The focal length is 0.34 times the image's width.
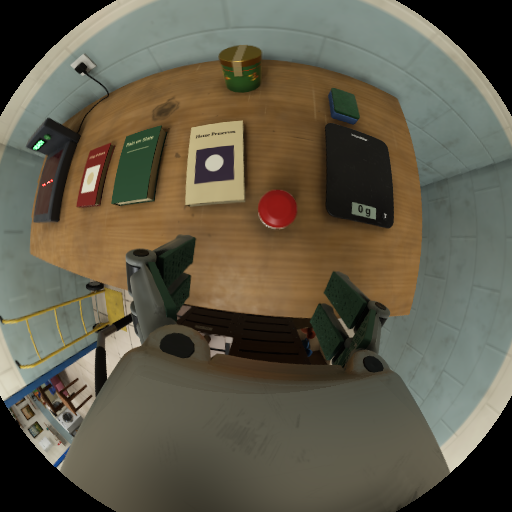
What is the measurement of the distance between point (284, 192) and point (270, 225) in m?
0.056

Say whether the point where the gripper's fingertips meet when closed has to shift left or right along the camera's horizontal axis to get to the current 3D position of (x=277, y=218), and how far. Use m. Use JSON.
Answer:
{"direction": "right", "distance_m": 0.029}

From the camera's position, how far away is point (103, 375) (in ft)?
0.813

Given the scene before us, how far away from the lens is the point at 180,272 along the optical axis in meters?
0.102

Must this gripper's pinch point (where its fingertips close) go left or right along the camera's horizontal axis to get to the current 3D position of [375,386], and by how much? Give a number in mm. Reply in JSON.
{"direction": "right", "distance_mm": 28}

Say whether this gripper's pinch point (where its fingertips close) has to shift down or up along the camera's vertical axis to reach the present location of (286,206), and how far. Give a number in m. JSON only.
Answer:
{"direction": "up", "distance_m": 0.097}

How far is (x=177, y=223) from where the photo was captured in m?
0.320

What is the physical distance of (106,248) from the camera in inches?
12.92

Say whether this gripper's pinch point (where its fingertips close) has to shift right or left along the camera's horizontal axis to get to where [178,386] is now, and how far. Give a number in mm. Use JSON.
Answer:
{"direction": "left", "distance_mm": 16}

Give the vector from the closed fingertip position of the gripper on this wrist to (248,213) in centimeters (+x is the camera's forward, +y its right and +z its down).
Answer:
(18.9, -1.6, -10.1)

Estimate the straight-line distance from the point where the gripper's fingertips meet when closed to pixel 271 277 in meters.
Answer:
0.198

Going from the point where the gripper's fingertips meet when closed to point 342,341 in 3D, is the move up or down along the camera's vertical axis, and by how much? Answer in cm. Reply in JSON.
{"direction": "down", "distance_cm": 3.1}

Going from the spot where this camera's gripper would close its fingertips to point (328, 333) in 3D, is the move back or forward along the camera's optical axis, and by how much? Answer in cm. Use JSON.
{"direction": "back", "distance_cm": 1.8}

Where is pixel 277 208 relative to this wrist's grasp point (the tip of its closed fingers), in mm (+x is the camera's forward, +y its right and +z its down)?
(126, 29, -94)

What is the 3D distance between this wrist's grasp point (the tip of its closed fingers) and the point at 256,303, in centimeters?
21.1

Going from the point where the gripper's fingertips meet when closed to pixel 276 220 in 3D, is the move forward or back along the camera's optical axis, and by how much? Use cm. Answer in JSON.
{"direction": "forward", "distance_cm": 12.8}

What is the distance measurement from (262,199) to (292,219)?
5.5 centimetres

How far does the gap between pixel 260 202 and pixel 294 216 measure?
0.056 m

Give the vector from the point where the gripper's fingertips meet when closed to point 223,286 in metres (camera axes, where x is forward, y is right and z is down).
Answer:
(0.199, -0.064, 0.035)

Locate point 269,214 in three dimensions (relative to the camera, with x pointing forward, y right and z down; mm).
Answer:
(254, 20, -61)
